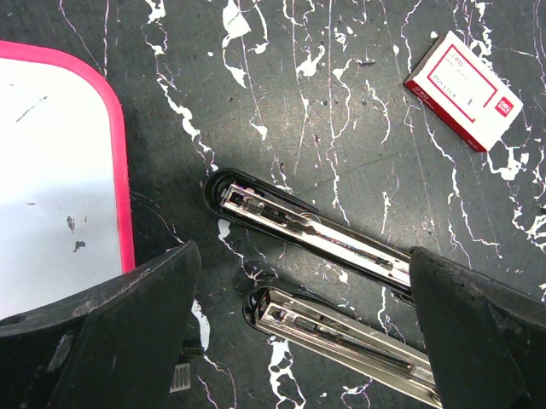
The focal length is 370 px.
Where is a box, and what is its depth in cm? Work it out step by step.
Location: (453, 83)
Edge pixels: (426, 56), (505, 130)
Span in the image = √((505 - 426)² + (130 - 56)²) = 108 px
True span ≈ 7.0 cm
Depth = focal length × true span / span in the image = 370 × 7.0 / 108 = 24.0 cm
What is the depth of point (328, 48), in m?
0.218
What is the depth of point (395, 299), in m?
0.246
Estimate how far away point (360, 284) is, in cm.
24.0
